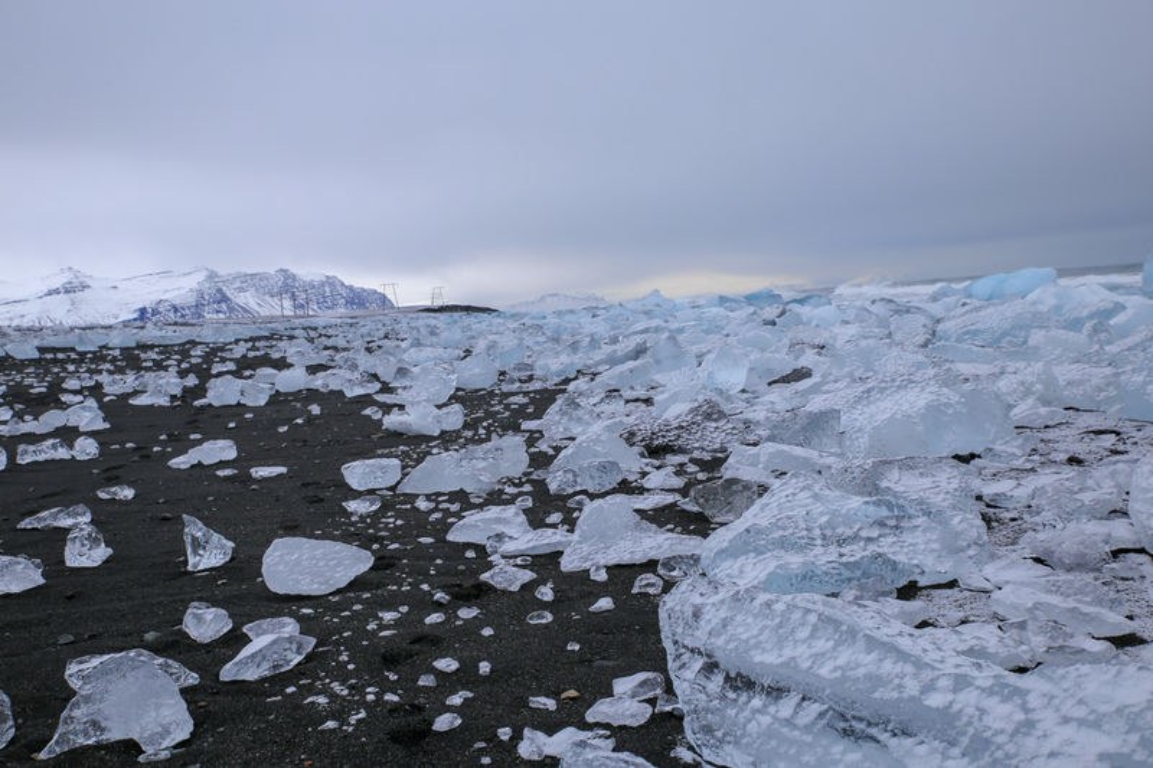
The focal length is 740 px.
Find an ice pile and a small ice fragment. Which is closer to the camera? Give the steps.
Ice pile: pixel (124, 703), depth ≈ 176.8 cm
Small ice fragment: pixel (312, 565), depth ≈ 253.2 cm
Depths: 176.8 < 253.2
Closer to the camera: ice pile
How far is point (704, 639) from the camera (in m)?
1.70
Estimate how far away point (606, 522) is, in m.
2.72
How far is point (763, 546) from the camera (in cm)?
232.6
